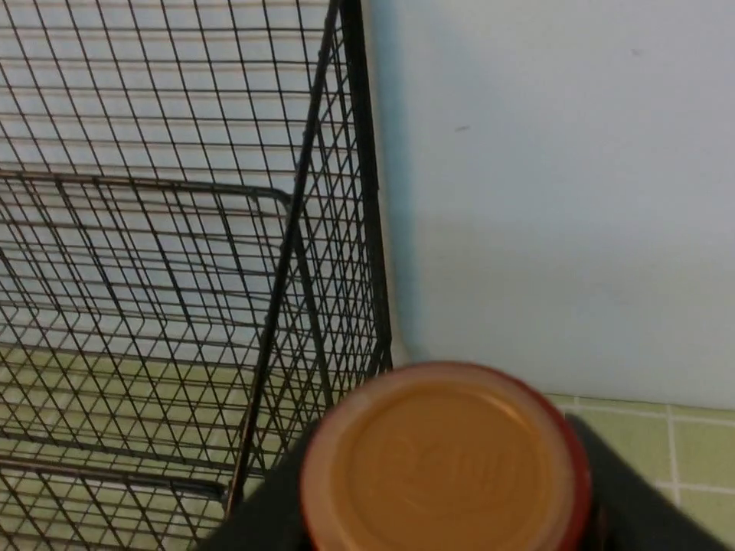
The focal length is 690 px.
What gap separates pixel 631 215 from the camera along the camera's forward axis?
0.289 metres

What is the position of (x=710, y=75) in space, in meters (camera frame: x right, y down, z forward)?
(0.122, -0.071, 0.241)

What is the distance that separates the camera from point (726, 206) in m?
0.275

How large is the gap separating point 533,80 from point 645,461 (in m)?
0.207

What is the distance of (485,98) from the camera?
269 mm

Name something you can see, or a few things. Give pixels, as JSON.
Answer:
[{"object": "brown cap", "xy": [444, 458]}]

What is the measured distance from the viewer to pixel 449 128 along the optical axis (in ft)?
0.925

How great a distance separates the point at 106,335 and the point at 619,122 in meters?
0.327

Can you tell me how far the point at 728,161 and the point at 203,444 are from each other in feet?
0.942

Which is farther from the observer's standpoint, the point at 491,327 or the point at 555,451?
the point at 491,327

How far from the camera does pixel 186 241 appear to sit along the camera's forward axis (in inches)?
14.68

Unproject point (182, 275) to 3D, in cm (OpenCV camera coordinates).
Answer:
(-10.2, 0.0, 39.4)

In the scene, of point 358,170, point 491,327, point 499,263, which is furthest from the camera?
point 491,327

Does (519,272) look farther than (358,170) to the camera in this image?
Yes

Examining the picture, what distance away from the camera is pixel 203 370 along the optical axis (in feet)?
1.395

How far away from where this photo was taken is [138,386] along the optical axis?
41.8 centimetres

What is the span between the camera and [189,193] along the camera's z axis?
34.5 cm

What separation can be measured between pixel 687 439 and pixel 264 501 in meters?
0.326
